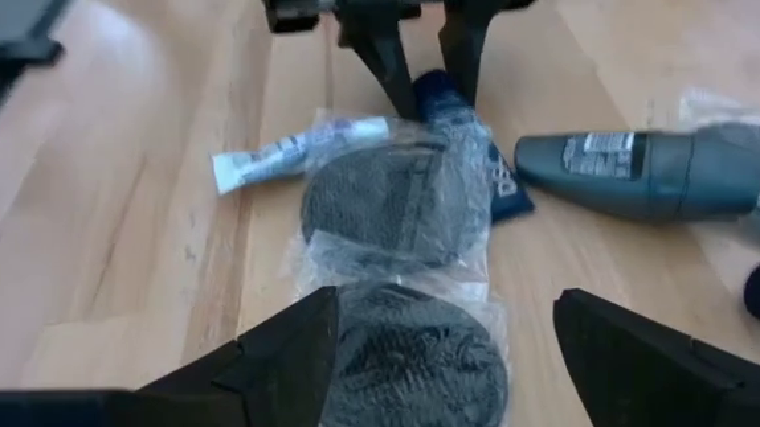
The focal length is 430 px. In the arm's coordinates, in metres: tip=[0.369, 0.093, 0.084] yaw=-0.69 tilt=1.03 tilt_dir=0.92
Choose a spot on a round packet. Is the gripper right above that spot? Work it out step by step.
Round packet: at (408, 366)
Going straight down, the gripper lands at: (442, 400)
Error right in the picture ≈ -0.014 m
Error up in the picture ≈ 0.013 m
Picture right, in the arm's axes = (cos(yaw), sin(yaw)) = (cos(-0.69), sin(-0.69)) = (0.771, -0.637)
Picture up, in the arm's axes = (-sin(yaw), cos(yaw)) = (0.637, 0.771)
Move = error right × picture right + error up × picture up = -0.014 × (0.771, -0.637) + 0.013 × (0.637, 0.771) = (-0.003, 0.019) m
Goal = tip + move = (0.369, 0.093) + (-0.003, 0.019) = (0.366, 0.112) m
Distance to move = √((-0.003)² + 0.019²) = 0.019 m
Lined up (within 0.02 m)? 0.019 < 0.02, so yes
